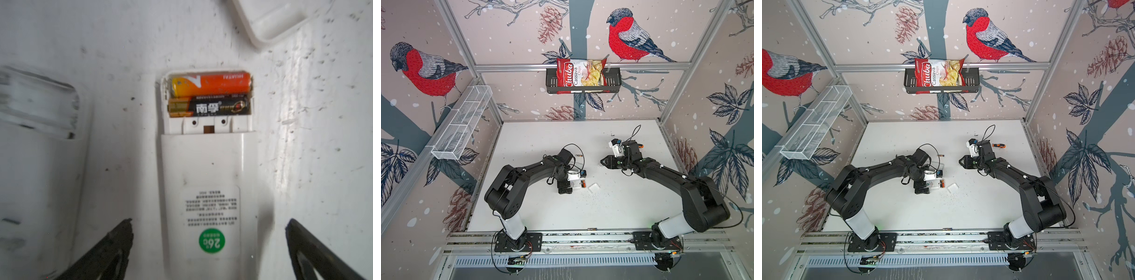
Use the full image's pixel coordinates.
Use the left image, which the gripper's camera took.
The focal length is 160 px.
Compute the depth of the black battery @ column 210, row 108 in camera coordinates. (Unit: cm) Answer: 8.4 centimeters
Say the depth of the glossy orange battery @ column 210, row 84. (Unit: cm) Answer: 8.3 centimeters
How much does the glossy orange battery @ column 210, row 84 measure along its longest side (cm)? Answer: 4.2 centimeters
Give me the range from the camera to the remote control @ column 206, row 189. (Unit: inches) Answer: 3.4 inches
